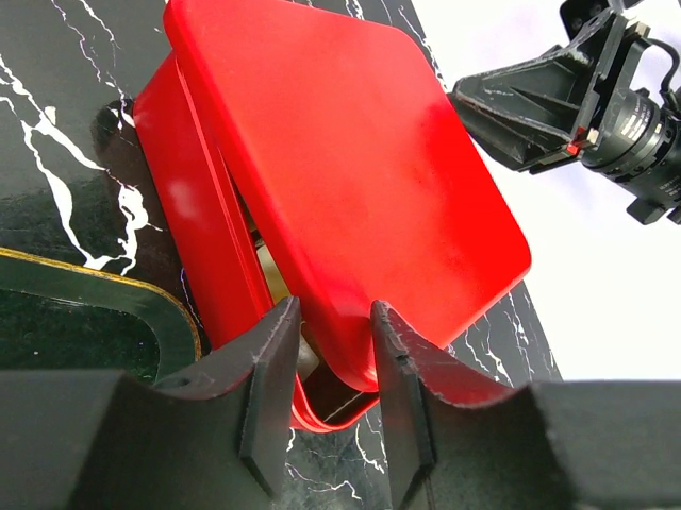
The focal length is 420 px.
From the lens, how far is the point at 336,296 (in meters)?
0.151

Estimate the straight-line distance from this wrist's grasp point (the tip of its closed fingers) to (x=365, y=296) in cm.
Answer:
1.7

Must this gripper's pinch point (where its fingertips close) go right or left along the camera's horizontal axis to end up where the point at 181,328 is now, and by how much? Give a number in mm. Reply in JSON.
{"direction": "left", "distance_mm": 67}

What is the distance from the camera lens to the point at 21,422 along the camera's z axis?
0.031 m

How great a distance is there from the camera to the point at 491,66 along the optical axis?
0.449 meters

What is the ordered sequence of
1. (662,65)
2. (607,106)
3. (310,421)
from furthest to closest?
(662,65) → (607,106) → (310,421)

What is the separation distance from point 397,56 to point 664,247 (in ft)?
1.224

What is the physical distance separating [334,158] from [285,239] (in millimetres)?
49

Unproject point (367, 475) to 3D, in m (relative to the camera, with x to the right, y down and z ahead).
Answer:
(0.016, 0.138, 0.262)

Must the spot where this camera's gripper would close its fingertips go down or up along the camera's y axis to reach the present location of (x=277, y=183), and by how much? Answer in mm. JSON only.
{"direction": "up", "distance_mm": 47}

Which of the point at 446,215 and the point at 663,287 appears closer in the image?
the point at 446,215

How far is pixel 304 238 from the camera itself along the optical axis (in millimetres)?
152

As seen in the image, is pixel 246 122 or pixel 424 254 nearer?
pixel 246 122

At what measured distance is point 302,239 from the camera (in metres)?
0.152

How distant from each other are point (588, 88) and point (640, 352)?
0.373 meters

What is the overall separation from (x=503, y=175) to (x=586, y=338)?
23.4cm

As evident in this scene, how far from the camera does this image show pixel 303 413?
15.2 cm

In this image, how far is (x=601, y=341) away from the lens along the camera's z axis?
1.669 ft

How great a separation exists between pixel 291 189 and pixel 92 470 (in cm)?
13.0

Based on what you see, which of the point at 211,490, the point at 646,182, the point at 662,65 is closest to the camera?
the point at 211,490

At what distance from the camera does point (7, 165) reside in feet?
0.534

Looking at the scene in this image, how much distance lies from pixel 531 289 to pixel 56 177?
472 mm

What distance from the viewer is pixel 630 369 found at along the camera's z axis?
1.660 feet

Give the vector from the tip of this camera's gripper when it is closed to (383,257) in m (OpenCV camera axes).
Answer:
(0.019, -0.020, 0.026)

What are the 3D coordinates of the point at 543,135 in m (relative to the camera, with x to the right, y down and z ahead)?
(0.130, -0.080, 0.267)

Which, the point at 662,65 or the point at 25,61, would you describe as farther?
the point at 662,65

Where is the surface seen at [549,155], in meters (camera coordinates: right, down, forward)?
(0.143, -0.072, 0.285)
